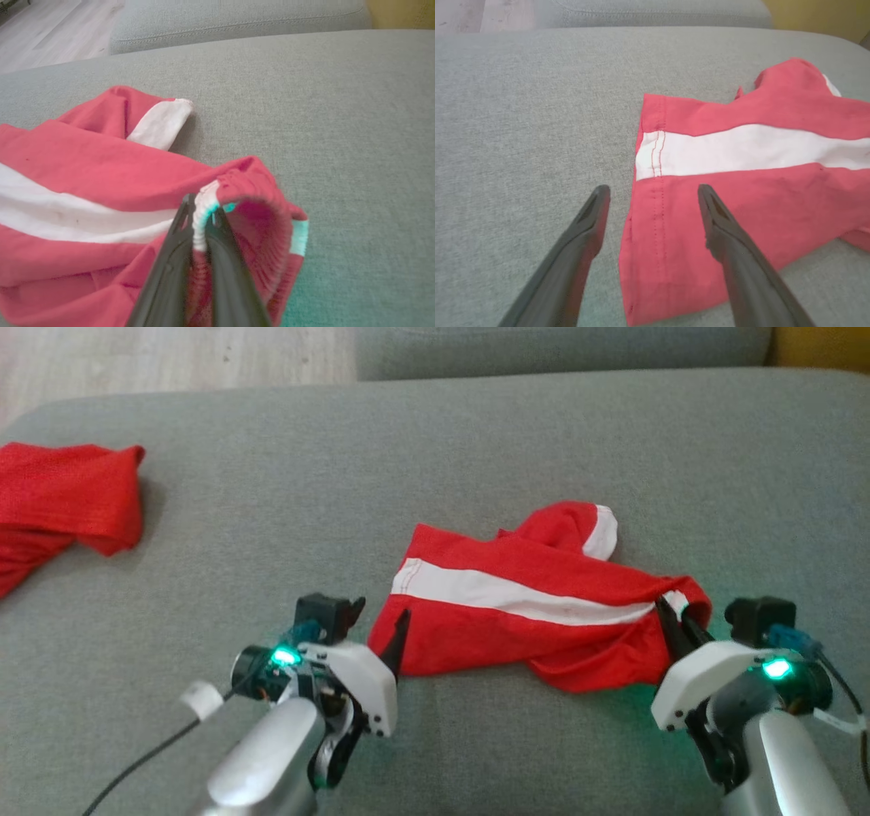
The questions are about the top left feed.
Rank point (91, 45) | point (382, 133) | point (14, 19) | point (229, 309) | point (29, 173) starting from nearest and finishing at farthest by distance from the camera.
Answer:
point (229, 309) → point (29, 173) → point (382, 133) → point (91, 45) → point (14, 19)

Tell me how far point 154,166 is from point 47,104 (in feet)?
0.687

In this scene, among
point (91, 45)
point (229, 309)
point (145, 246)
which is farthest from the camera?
point (91, 45)

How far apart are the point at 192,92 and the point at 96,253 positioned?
17.4 centimetres

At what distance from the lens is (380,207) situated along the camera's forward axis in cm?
14.5

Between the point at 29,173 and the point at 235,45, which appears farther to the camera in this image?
the point at 235,45

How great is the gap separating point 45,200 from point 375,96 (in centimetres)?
26.4

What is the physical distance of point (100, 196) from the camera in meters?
0.113

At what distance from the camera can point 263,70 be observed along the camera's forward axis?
0.809ft

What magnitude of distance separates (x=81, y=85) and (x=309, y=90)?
256 mm

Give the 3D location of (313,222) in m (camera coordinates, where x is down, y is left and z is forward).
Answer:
(0.037, -0.059, 0.140)

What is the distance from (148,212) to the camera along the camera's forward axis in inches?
4.36

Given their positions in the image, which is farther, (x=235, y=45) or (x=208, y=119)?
(x=235, y=45)

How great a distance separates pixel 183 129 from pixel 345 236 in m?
0.142

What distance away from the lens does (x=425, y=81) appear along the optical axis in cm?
22.3

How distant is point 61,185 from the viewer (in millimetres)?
123

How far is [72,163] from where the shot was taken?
0.133 meters

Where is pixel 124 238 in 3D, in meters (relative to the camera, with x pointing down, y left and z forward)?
(0.038, 0.046, 0.105)

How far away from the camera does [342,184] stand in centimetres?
15.5

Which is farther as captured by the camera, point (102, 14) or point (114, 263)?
point (102, 14)

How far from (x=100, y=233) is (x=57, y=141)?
0.079m

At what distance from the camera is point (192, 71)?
0.258 metres

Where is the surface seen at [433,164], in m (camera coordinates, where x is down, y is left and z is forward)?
(0.001, -0.150, 0.163)
